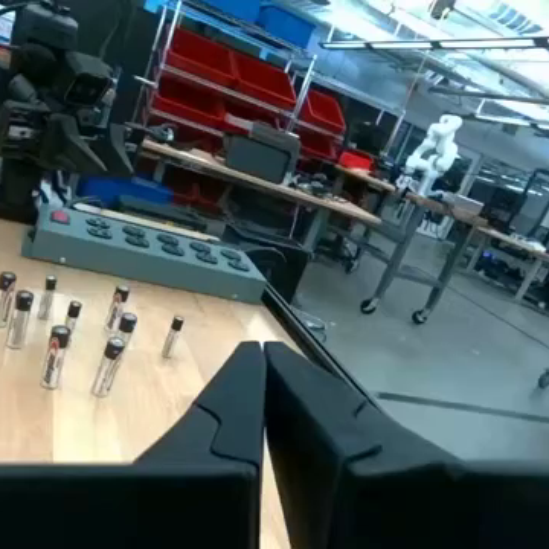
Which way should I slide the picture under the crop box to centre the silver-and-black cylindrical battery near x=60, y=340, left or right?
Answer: right
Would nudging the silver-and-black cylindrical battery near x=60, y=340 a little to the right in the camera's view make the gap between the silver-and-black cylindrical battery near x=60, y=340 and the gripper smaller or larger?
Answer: smaller
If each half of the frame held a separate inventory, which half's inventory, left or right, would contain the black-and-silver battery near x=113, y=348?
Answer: left
